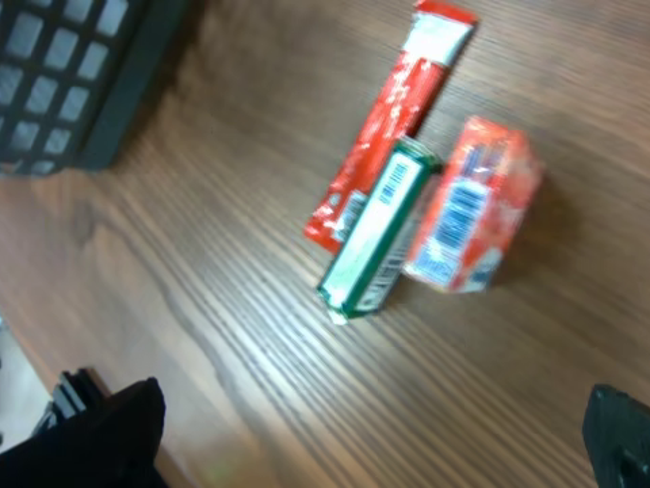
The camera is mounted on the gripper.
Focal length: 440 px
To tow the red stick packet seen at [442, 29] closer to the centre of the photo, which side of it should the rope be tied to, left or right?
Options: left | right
left
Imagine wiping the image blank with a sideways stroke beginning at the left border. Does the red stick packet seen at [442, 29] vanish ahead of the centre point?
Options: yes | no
no
